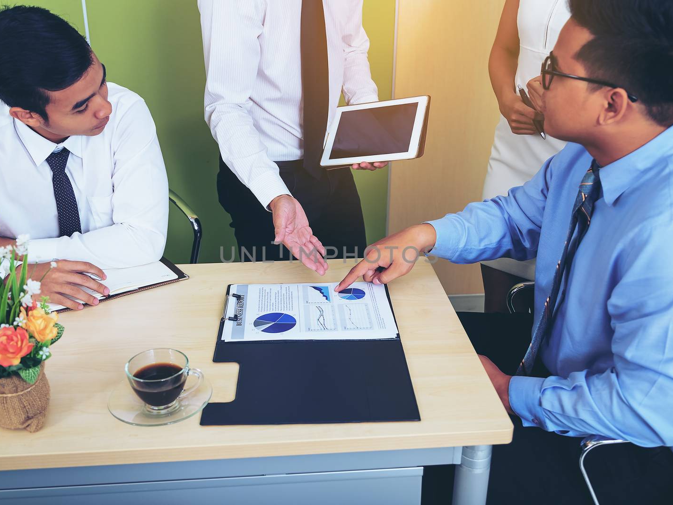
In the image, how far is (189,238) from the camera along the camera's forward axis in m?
2.91

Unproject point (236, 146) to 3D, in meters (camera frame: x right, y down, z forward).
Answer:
(-0.29, -0.31, 1.65)

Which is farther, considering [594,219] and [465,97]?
[465,97]

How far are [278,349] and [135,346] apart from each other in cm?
30

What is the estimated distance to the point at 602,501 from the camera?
1089 millimetres

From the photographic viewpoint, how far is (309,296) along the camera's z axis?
1.35 m

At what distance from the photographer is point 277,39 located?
5.73ft

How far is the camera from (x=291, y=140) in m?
1.92

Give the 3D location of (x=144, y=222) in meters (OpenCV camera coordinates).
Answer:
(-0.56, -0.09, 1.65)

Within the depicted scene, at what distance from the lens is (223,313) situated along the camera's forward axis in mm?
1285

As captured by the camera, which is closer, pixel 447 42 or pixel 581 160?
pixel 581 160

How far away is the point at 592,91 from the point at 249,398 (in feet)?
2.83

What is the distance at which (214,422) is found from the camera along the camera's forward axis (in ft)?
3.13

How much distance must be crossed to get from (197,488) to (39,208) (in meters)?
1.12

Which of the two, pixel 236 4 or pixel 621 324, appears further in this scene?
pixel 236 4

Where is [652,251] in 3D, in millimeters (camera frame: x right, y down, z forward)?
(558, -2, 1012)

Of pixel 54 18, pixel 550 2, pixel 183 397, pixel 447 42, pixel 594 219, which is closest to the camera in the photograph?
pixel 183 397

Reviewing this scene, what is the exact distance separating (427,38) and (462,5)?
0.64ft

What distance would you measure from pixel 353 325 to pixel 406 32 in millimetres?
1769

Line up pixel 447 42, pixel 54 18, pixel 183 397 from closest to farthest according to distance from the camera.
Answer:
pixel 183 397 → pixel 54 18 → pixel 447 42

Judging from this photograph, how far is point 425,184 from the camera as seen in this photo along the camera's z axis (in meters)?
2.81

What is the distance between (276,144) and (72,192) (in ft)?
2.16

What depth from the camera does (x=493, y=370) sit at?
1245 millimetres
